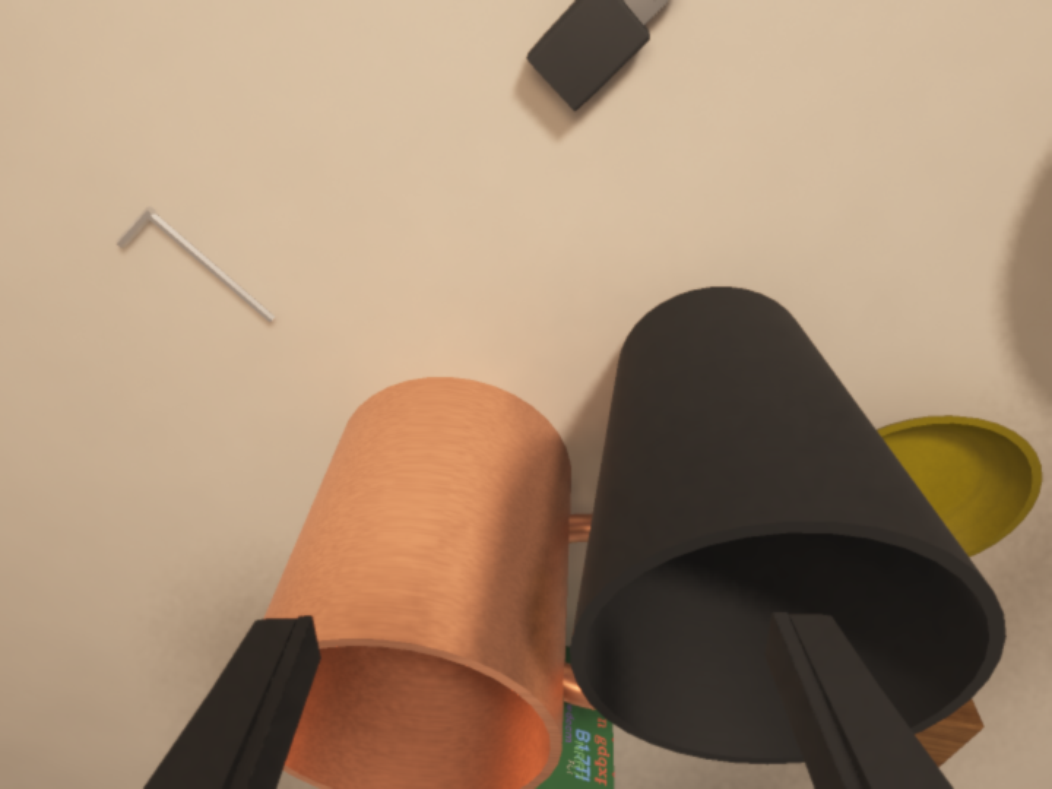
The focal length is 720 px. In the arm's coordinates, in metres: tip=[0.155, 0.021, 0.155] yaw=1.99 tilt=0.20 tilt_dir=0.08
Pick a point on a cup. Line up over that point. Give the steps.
Cup: at (757, 465)
Spot straight below the gripper: (567, 238)
Gap right in the image: about 0.040 m
Gap up in the image: about -0.005 m
Image right, in the arm's axes = (cos(yaw), sin(yaw)) = (cos(1.99), sin(1.99)) = (-0.407, 0.913)
Image up, in the arm's axes = (-sin(yaw), cos(yaw)) = (-0.913, -0.407)
Move = gap right * image right + gap up * image up = 0.040 * (-0.407, 0.913) + (-0.005) * (-0.913, -0.407) = (-0.012, 0.039) m
Target = tip + move = (0.155, 0.021) + (-0.012, 0.039) = (0.143, 0.060) m
Distance to move = sqrt((-0.012)^2 + 0.039^2) = 0.041 m
Lined up to begin with (within 0.02 m)? 0.041 >= 0.02, so no
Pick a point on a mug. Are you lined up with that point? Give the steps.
Mug: at (440, 576)
Spot straight below the gripper: (567, 238)
Gap right in the image: about -0.030 m
Gap up in the image: about -0.055 m
Image right, in the arm's axes = (cos(yaw), sin(yaw)) = (cos(1.99), sin(1.99)) = (-0.407, 0.913)
Image up, in the arm's axes = (-sin(yaw), cos(yaw)) = (-0.913, -0.407)
Move = gap right * image right + gap up * image up = -0.030 * (-0.407, 0.913) + (-0.055) * (-0.913, -0.407) = (0.062, -0.005) m
Target = tip + move = (0.155, 0.021) + (0.062, -0.005) = (0.217, 0.016) m
Distance to move = sqrt(0.062^2 + (-0.005)^2) = 0.062 m
Lined up (within 0.02 m)? 0.062 >= 0.02, so no
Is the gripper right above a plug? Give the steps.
Plug: at (591, 46)
Spot straight below the gripper: (567, 238)
Gap right in the image: about 0.004 m
Gap up in the image: about 0.054 m
Image right, in the arm's axes = (cos(yaw), sin(yaw)) = (cos(1.99), sin(1.99)) = (-0.407, 0.913)
Image up, in the arm's axes = (-sin(yaw), cos(yaw)) = (-0.913, -0.407)
Move = gap right * image right + gap up * image up = 0.004 * (-0.407, 0.913) + 0.054 * (-0.913, -0.407) = (-0.051, -0.018) m
Target = tip + move = (0.155, 0.021) + (-0.051, -0.018) = (0.104, 0.003) m
Distance to move = sqrt((-0.051)^2 + (-0.018)^2) = 0.054 m
Lined up (within 0.02 m)? 0.054 >= 0.02, so no
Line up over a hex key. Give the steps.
Hex key: at (193, 252)
Spot straight below the gripper: (567, 238)
Gap right in the image: about -0.117 m
Gap up in the image: about -0.006 m
Image right, in the arm's axes = (cos(yaw), sin(yaw)) = (cos(1.99), sin(1.99)) = (-0.407, 0.913)
Image up, in the arm's axes = (-sin(yaw), cos(yaw)) = (-0.913, -0.407)
Move = gap right * image right + gap up * image up = -0.117 * (-0.407, 0.913) + (-0.006) * (-0.913, -0.407) = (0.053, -0.104) m
Target = tip + move = (0.155, 0.021) + (0.053, -0.104) = (0.208, -0.083) m
Distance to move = sqrt(0.053^2 + (-0.104)^2) = 0.117 m
Lined up to begin with (within 0.02 m)? 0.117 >= 0.02, so no
